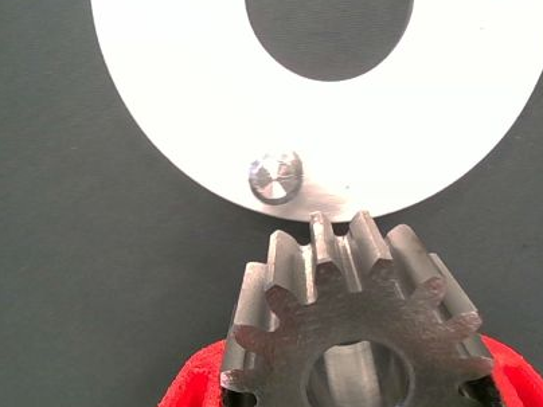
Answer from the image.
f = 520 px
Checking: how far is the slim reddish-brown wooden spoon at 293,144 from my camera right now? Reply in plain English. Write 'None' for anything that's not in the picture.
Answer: None
